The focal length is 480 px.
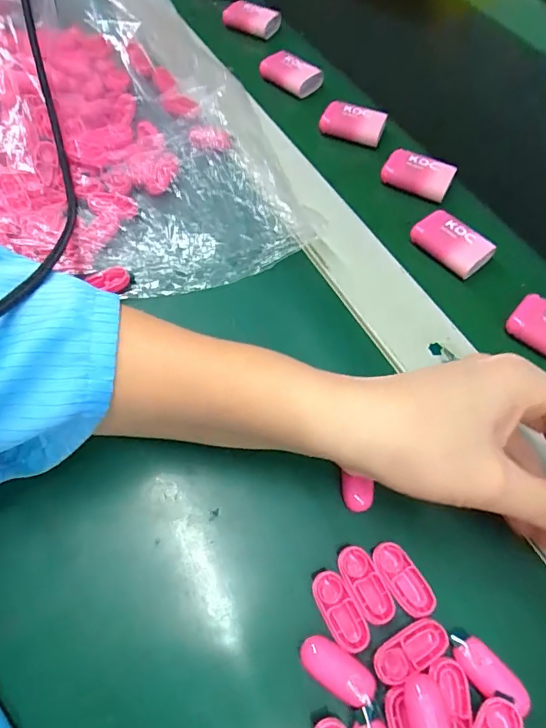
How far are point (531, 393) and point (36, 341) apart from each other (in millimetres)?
201

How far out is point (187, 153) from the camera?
0.319 m

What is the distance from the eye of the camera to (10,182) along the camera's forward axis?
0.321 m

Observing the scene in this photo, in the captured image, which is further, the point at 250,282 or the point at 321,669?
the point at 250,282

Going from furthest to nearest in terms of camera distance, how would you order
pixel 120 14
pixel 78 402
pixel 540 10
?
pixel 540 10, pixel 120 14, pixel 78 402

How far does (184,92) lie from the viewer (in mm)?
331

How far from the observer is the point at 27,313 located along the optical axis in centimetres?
20.9

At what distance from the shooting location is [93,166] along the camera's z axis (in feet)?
1.124

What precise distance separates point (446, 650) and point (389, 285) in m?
0.197

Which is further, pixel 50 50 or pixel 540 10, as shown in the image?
pixel 540 10

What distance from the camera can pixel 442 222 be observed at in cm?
33.6

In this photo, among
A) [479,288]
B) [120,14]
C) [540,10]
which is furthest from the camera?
[540,10]

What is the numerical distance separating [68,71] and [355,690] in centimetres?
45.4

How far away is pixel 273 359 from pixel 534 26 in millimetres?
591

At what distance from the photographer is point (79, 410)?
0.204 metres

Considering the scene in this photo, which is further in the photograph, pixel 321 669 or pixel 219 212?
pixel 219 212

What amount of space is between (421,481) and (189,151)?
0.256 metres

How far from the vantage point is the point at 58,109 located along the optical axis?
35.2cm

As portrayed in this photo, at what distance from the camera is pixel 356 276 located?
310 mm

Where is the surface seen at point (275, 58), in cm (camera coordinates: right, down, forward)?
(0.2, -27.5, 43.5)

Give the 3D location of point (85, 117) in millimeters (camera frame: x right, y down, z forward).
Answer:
(-142, -186, 365)

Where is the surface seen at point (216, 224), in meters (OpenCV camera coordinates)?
(-0.039, -0.095, 0.329)

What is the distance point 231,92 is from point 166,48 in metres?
0.055
